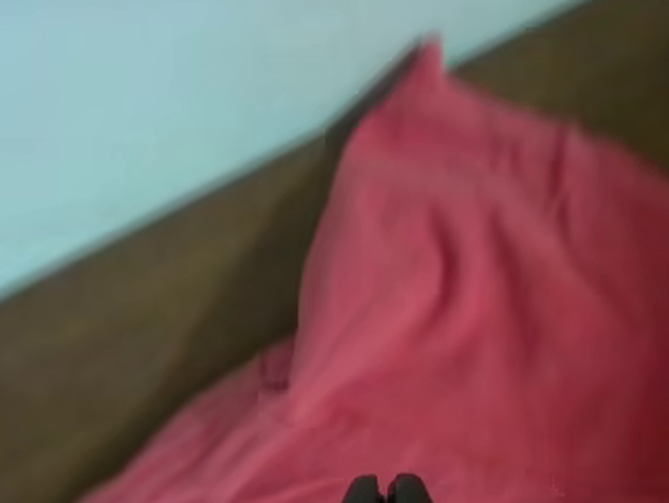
The photo places the surface at (655, 489) at a depth of 22.6 centimeters.
Comparing the surface at (511, 393) and the surface at (413, 142), the smaller distance from the camera belongs to the surface at (511, 393).
Weighing the surface at (513, 92) against the surface at (426, 370) for camera distance, the nearer is the surface at (426, 370).
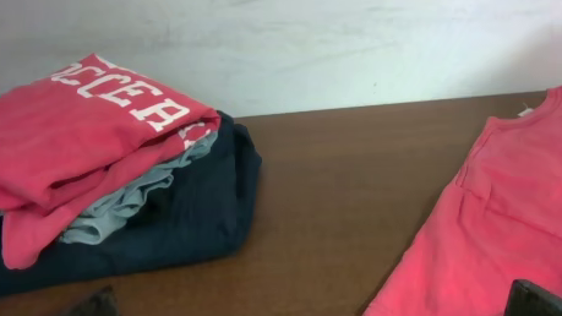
The photo places the surface at (512, 88) at a depth of 61.2 centimeters.
Comparing the surface at (495, 172) and the surface at (12, 203), the smaller distance from the camera belongs to the surface at (12, 203).
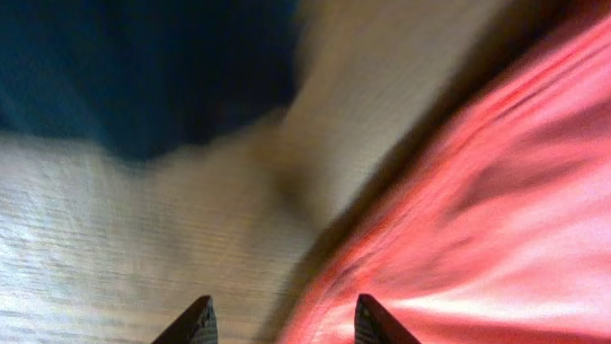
The photo places the surface at (568, 246) at a depth of 11.6 centimeters.
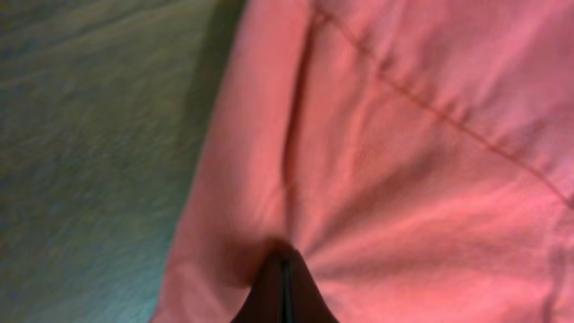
The photo places the surface at (493, 261) at a depth of 10.3 centimeters.
